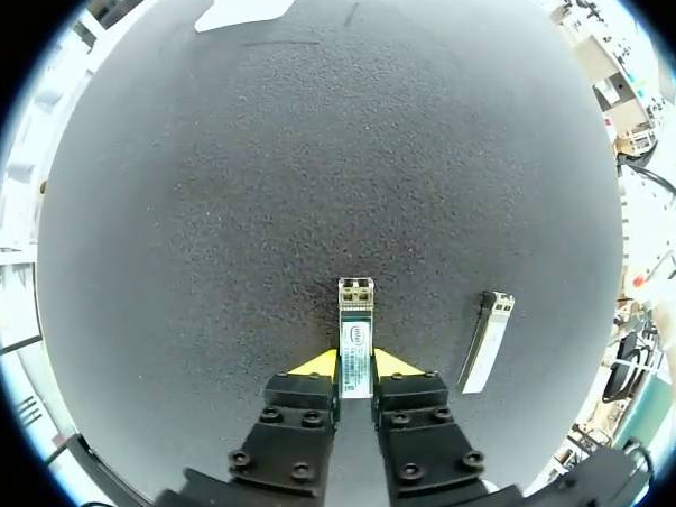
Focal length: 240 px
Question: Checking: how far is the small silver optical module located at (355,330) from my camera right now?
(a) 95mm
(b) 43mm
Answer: (a)

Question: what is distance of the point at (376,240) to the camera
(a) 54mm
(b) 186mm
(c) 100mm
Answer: (c)

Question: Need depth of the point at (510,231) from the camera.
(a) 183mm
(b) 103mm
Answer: (b)

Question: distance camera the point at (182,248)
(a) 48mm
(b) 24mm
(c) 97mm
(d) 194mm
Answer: (c)

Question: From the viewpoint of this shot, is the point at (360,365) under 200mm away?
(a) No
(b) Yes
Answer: (b)

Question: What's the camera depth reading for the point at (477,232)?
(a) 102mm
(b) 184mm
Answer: (a)

